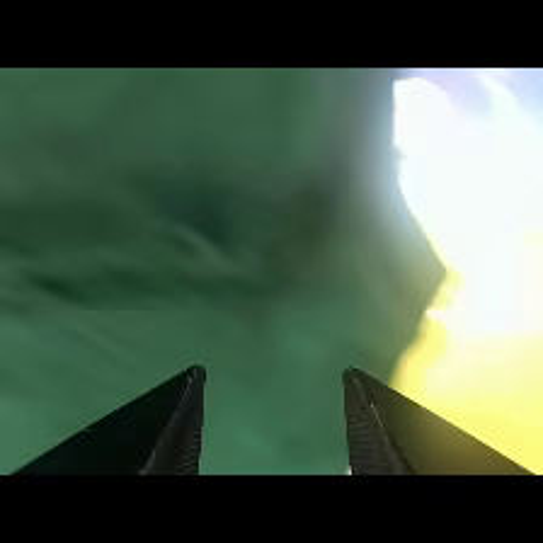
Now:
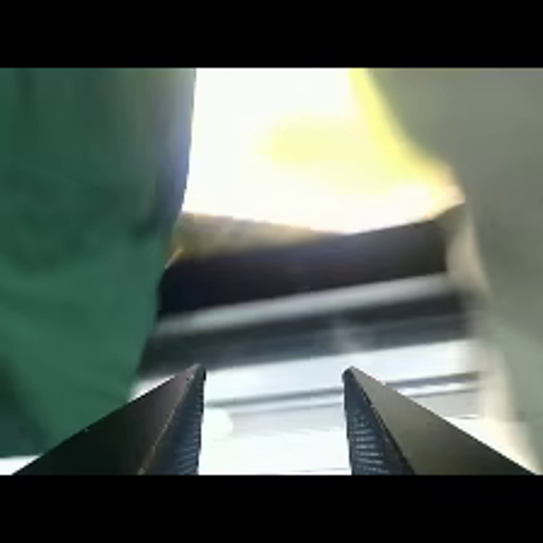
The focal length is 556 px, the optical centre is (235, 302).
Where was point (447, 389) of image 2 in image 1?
out of view
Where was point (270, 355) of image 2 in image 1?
out of view
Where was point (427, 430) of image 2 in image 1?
on the gripper
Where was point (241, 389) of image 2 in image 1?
out of view
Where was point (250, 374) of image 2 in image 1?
out of view
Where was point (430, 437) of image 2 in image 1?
on the gripper
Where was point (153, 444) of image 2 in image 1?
on the gripper
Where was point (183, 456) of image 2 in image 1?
on the gripper
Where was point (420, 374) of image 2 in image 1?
out of view
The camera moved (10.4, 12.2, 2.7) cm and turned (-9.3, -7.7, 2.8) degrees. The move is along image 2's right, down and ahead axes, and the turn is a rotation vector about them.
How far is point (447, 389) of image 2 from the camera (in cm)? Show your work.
Same point in image 1: out of view, so can't triangulate
Estimated depth: about 37.2 cm
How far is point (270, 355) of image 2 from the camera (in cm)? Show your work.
Same point in image 1: out of view, so can't triangulate
Estimated depth: about 37.2 cm
